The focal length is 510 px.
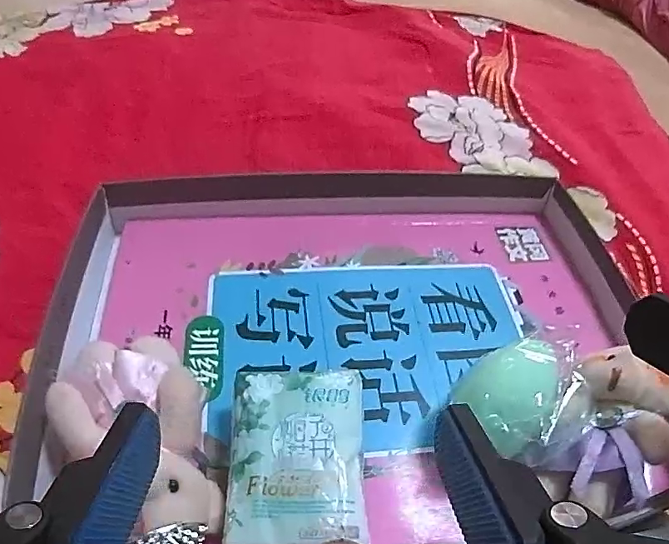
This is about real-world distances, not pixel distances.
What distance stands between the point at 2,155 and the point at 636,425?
0.43 metres

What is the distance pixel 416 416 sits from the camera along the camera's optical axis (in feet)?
0.76

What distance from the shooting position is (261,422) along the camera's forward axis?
0.19m

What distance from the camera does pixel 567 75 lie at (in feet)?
1.65

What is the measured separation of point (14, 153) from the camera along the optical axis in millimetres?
328

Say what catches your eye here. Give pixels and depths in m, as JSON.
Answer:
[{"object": "pink plush rabbit", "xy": [170, 400], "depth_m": 0.193}, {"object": "grey tray", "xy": [78, 282], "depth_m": 0.249}, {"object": "green tissue pack", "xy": [296, 478], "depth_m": 0.175}, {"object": "purple dress", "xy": [619, 441], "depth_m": 0.178}]

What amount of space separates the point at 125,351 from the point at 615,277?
0.27 metres

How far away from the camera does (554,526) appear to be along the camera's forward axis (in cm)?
7.3

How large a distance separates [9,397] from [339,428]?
0.16 meters

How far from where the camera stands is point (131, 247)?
290mm

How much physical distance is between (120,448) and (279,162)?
11.20 inches

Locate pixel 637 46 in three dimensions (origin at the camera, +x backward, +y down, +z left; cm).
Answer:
(-69.6, -37.7, -51.6)

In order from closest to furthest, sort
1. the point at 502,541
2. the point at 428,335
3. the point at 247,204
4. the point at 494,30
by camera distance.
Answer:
1. the point at 502,541
2. the point at 428,335
3. the point at 247,204
4. the point at 494,30

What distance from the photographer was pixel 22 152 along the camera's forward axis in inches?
12.99

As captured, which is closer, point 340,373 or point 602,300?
point 340,373

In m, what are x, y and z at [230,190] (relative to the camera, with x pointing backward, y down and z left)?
(-0.305, -0.050, 0.063)

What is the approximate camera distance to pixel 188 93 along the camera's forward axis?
397 millimetres
